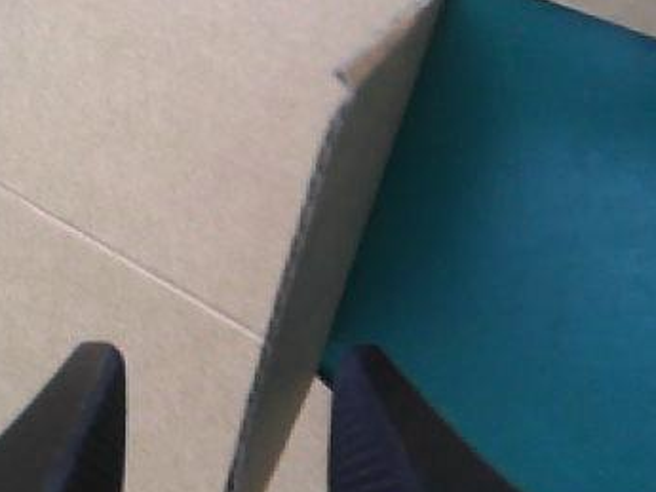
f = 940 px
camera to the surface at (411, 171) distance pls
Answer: 20.9 cm
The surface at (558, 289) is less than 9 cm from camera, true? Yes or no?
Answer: no
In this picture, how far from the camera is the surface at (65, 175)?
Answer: 25.2 cm
